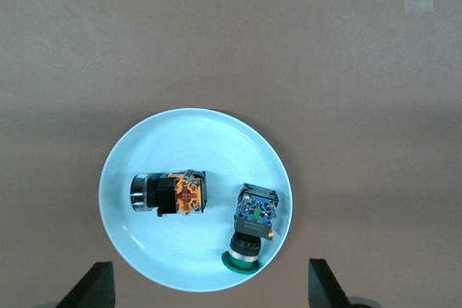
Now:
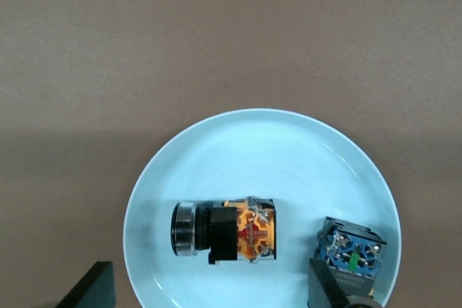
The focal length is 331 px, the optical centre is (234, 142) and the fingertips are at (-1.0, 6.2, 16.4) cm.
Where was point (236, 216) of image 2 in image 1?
[174, 184]
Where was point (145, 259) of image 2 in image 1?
[116, 214]
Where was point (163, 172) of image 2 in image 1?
[126, 153]
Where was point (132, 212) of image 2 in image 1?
[104, 181]
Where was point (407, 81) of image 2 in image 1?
[299, 86]
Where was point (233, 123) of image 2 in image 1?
[174, 118]
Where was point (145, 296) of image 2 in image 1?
[117, 240]
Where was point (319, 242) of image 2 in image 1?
[237, 200]
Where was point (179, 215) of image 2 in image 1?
[135, 184]
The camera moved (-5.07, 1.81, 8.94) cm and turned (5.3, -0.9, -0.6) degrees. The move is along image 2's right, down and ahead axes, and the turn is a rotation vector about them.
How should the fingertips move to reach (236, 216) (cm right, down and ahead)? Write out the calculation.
Match in image 1: (174, 184)
Lens distortion: small
Corrected for the turn = (174, 184) rotated by (-5.3, 0.9, 0.6) degrees = (178, 215)
Shift in x = 178 - 236 = -58 px
Pixels from centre = 178 - 234 = -56 px
Depth = (focal length × move right - pixels from centre × move ahead) / shift = (331 × (-5.07) - (-56) × 8.94) / (-58) = (-1678.17 - (-500.64)) / (-58) = -1177.53 / (-58) = 20.3 cm
Right of the camera = (x - centre x) × depth / focal length = (236 - 234) × 20.3 / 331 = 0.1 cm
Down from the camera = (y - centre y) × depth / focal length = (216 - 142) × 20.3 / 331 = 4.5 cm
Offset = (right, down, depth) - fingertips = (0.1, 4.5, 20.3) - (-1.0, 6.2, 16.4) = (1.1, -1.7, 3.9) cm
Between the fingers? no
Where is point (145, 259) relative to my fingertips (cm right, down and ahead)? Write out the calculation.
Match in image 1: (116, 214)
Lens distortion: small
Corrected for the turn = (116, 214) rotated by (-5.3, 0.9, 0.6) degrees = (118, 245)
Shift in x = 118 - 145 = -27 px
Pixels from centre = 118 - 234 = -116 px
Depth = (focal length × move right - pixels from centre × move ahead) / shift = (331 × (-5.07) - (-116) × 8.94) / (-27) = (-1678.17 - (-1037.04)) / (-27) = -641.13 / (-27) = 23.7 cm
Right of the camera = (x - centre x) × depth / focal length = (145 - 234) × 23.7 / 331 = -6.4 cm
Down from the camera = (y - centre y) × depth / focal length = (259 - 142) × 23.7 / 331 = 8.4 cm
Offset = (right, down, depth) - fingertips = (-6.4, 8.4, 23.7) - (-1.0, 6.2, 16.4) = (-5.4, 2.2, 7.3) cm
Between the fingers? no
